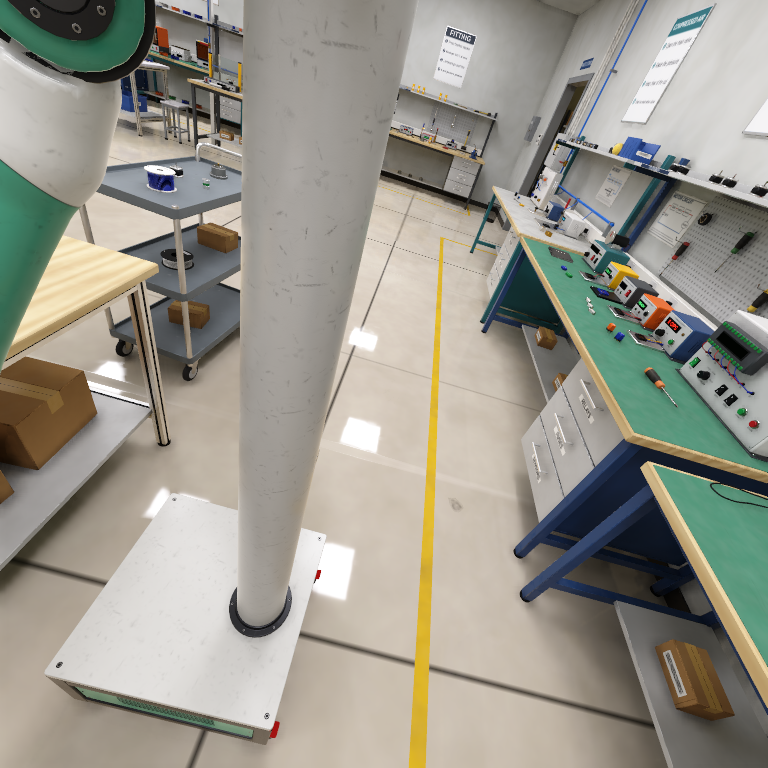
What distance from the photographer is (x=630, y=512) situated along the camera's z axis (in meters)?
1.062

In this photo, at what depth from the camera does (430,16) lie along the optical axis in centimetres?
600.3

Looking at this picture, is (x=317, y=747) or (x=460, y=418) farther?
(x=460, y=418)

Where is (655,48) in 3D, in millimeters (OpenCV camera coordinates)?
(2337, -2888, 3138)

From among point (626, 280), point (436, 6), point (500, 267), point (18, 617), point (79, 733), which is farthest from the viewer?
point (436, 6)

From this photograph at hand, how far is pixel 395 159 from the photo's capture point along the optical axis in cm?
729.0

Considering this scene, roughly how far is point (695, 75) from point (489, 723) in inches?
153.86

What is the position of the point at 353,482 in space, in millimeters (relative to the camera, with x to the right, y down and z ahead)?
(-141, 455, 1685)

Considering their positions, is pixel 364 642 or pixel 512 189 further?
pixel 512 189

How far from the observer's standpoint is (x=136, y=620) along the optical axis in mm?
875

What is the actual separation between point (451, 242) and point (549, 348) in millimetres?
2817

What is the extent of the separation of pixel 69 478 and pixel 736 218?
10.062ft

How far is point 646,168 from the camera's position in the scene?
2.221 meters

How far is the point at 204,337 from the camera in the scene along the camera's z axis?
1960 millimetres

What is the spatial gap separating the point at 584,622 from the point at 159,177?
8.115ft

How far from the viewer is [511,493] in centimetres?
188.0

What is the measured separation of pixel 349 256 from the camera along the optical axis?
1.129 ft

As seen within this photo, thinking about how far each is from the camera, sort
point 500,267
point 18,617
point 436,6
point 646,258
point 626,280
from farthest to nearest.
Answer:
point 436,6, point 500,267, point 646,258, point 626,280, point 18,617

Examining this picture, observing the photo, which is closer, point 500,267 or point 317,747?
point 317,747

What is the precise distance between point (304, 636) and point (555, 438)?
48.39 inches

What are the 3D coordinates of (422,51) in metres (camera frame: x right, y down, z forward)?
(0.662, -5.721, 6.273)

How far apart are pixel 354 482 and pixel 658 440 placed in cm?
116.4

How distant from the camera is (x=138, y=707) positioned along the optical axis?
88.3 cm
